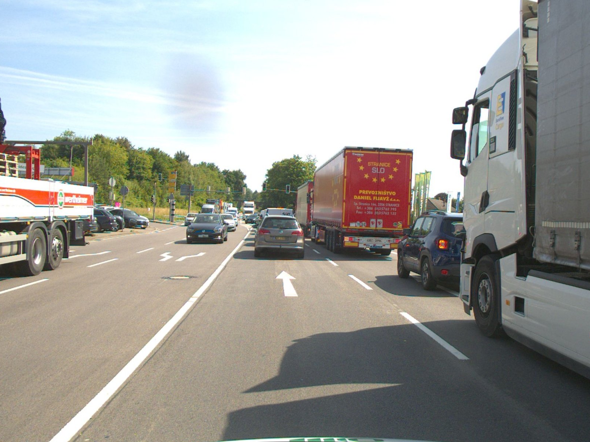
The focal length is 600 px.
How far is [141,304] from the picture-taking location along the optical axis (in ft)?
32.5

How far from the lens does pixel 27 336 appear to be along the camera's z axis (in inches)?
291

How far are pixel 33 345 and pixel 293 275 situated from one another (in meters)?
8.42

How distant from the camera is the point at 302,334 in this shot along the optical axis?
7583 millimetres

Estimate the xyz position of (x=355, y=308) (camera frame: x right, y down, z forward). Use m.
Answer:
(0.99, 1.37, 9.70)

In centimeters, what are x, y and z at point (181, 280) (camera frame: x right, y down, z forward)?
(-253, 126, 1332)

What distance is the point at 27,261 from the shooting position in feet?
46.9

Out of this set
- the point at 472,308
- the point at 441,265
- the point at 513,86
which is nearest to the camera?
the point at 513,86

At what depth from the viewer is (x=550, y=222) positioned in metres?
5.83

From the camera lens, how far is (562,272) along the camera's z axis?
21.7ft

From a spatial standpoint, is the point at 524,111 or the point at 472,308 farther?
the point at 472,308

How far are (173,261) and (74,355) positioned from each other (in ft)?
38.7

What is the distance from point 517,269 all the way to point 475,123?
2510 millimetres

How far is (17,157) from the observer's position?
16.3m

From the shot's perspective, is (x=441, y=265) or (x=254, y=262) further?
(x=254, y=262)

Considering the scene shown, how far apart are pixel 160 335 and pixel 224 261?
1093 centimetres

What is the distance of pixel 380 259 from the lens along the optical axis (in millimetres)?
21125

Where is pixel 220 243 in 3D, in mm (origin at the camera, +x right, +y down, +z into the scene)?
(-3688, 1049, 29635)

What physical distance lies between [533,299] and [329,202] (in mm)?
20765

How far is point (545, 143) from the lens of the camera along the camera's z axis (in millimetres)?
6113

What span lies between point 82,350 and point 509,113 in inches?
224

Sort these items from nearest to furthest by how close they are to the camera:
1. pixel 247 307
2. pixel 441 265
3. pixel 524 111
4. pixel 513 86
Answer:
pixel 524 111 < pixel 513 86 < pixel 247 307 < pixel 441 265

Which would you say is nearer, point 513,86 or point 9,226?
point 513,86
